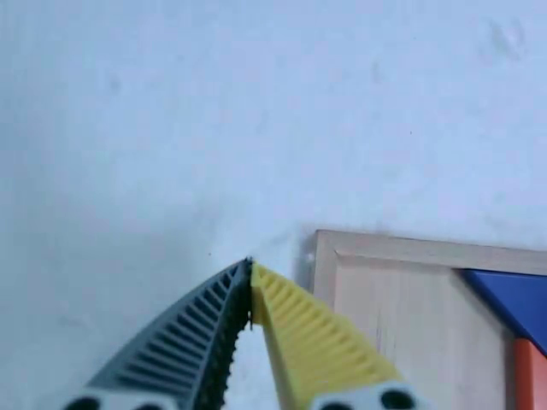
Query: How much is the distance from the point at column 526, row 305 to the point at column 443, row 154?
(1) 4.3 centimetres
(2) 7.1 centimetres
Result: 2
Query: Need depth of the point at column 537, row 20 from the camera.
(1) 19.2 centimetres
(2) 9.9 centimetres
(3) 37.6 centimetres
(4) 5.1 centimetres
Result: 1
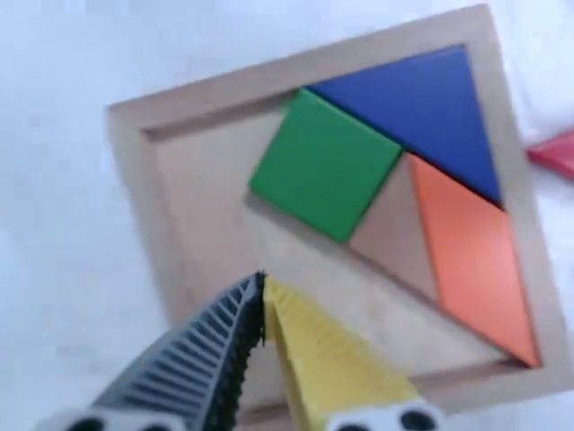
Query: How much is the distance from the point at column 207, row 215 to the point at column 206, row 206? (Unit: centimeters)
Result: 0.3 centimetres
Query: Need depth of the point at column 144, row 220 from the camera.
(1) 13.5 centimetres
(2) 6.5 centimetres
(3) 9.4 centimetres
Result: 1
